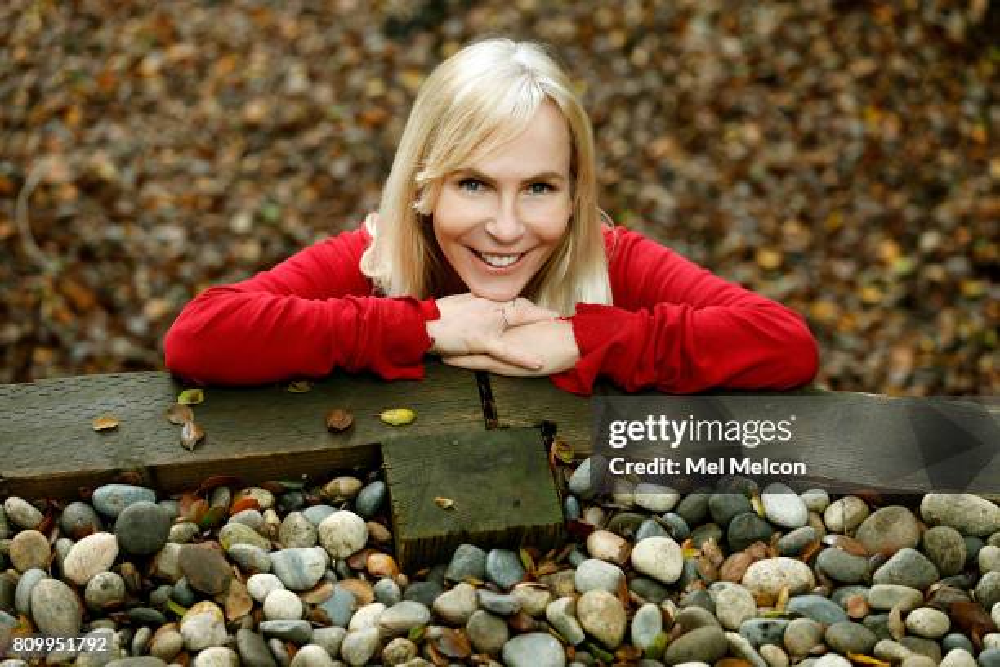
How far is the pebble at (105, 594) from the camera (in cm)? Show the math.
Endpoints: (83, 591), (127, 592)
True size: about 8.5 cm
Size in pixels = sqrt((127 - 83)^2 + (592 - 591)^2) = 44 px
Focal length: about 1060 px
Depth = focal length * true size / size in pixels = 1060 * 8.5 / 44 = 204.8 cm
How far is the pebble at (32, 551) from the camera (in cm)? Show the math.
Endpoints: (8, 550), (51, 550)
True size: about 8.7 cm
Size in pixels = 51 - 8 = 43 px
Depth = focal length * true size / size in pixels = 1060 * 8.7 / 43 = 214.5 cm
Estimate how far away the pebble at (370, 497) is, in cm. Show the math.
Endpoints: (370, 482), (370, 518)
True size: about 8.0 cm
Size in pixels = 518 - 482 = 36 px
Depth = focal length * true size / size in pixels = 1060 * 8.0 / 36 = 235.6 cm
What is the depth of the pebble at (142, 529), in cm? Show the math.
Endpoints: (113, 528), (170, 528)
True size: about 11.5 cm
Size in pixels = 170 - 113 = 57 px
Depth = focal length * true size / size in pixels = 1060 * 11.5 / 57 = 213.9 cm
